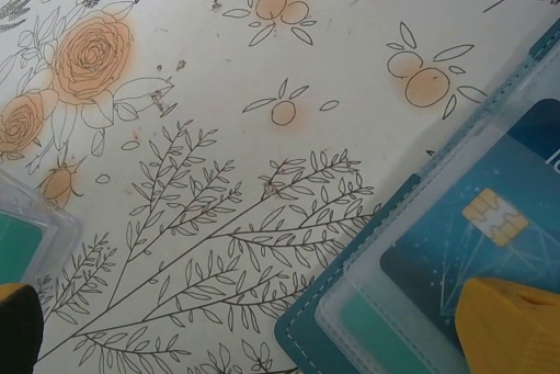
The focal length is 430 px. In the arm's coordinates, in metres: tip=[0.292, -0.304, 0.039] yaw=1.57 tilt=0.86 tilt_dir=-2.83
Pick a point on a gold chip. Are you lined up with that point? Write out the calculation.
Gold chip: at (494, 216)
Spot straight below the gripper: (283, 303)
Error right in the image ≈ 0.054 m
Error up in the image ≈ 0.019 m
Image right, in the arm's axes = (cos(yaw), sin(yaw)) = (cos(1.57), sin(1.57)) = (0.001, 1.000)
Image up, in the arm's axes = (-sin(yaw), cos(yaw)) = (-1.000, 0.001)
Move = error right * image right + error up * image up = 0.054 * (0.001, 1.000) + 0.019 * (-1.000, 0.001) = (-0.019, 0.054) m
Goal = tip + move = (0.292, -0.304) + (-0.019, 0.054) = (0.273, -0.250) m
Length of the move = sqrt((-0.019)^2 + 0.054^2) = 0.057 m
Lined up (within 0.02 m)? 0.057 >= 0.02, so no
